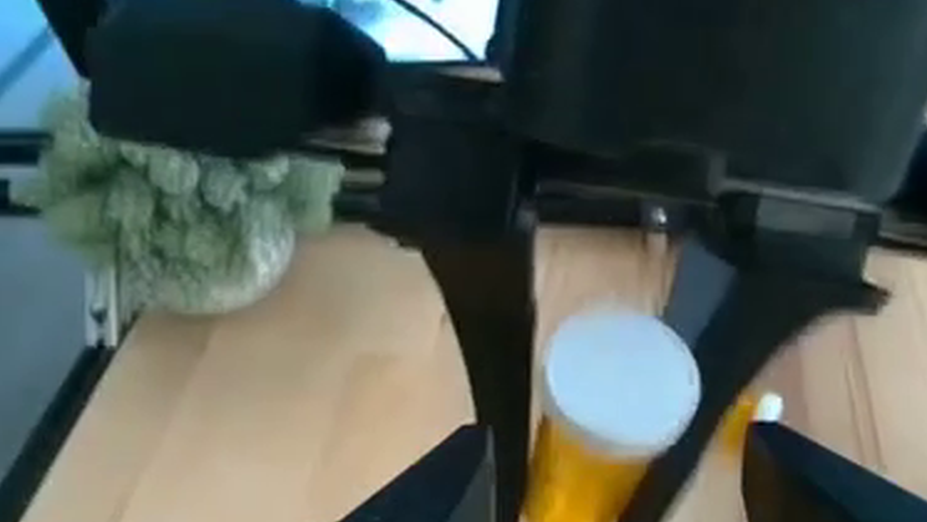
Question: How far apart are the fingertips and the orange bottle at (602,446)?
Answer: 19 mm

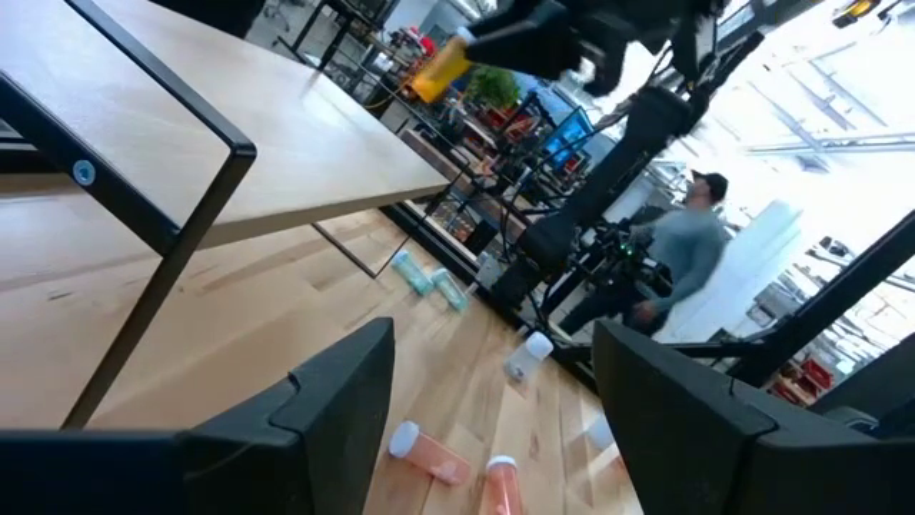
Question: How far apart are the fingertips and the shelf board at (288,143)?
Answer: 200 mm

